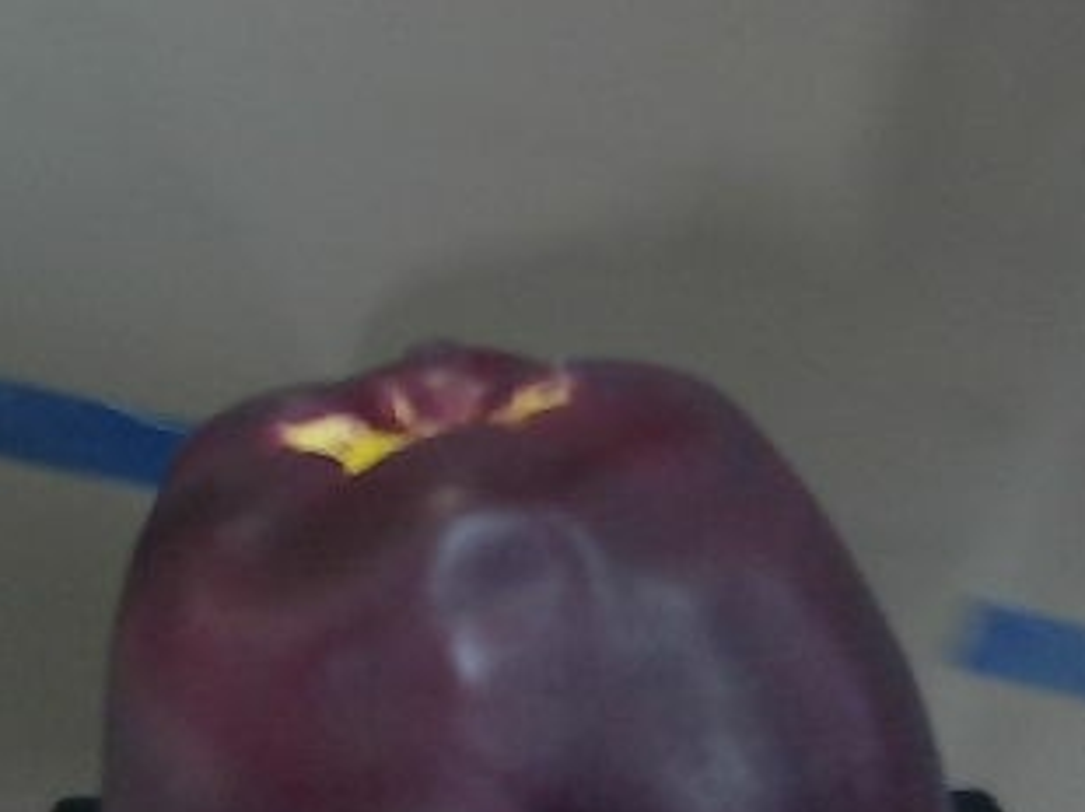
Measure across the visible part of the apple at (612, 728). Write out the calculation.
True span ~ 8.5 cm
Endpoints: (106, 728), (925, 728)
Span in the image = 925 - 106 = 819 px
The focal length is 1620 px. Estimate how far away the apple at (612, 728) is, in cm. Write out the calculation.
Depth = focal length * true span / span in the image = 1620 * 8.5 / 819 = 16.8 cm
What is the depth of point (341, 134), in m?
0.20
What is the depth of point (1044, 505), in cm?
21.2
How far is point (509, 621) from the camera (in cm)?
16.0
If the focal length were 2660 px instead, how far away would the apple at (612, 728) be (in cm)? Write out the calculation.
Depth = focal length * true span / span in the image = 2660 * 8.5 / 819 = 27.6 cm
